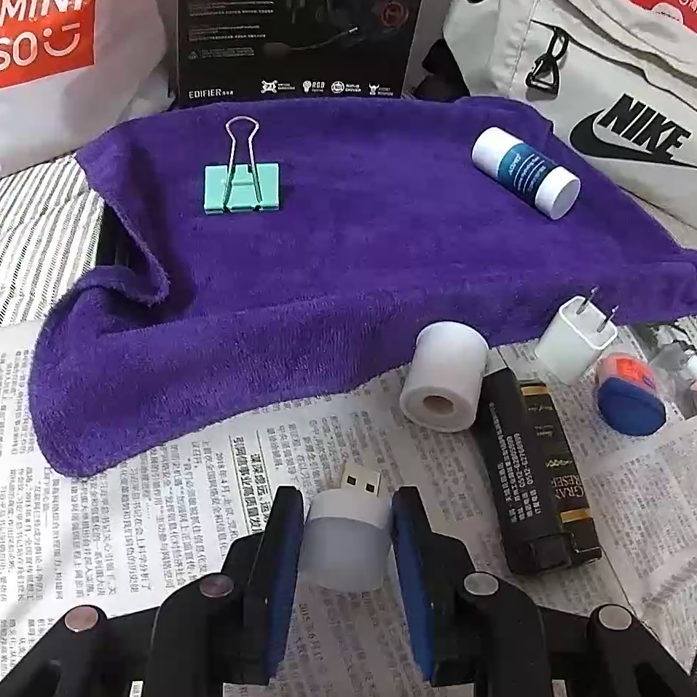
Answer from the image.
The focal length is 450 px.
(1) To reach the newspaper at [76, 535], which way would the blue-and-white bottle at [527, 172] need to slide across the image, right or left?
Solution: Left
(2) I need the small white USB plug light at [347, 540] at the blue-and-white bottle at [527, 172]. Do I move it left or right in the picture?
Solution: Right
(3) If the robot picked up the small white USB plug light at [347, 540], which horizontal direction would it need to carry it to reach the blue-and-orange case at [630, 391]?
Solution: Right
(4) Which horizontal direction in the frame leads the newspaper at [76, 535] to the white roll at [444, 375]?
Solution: Right
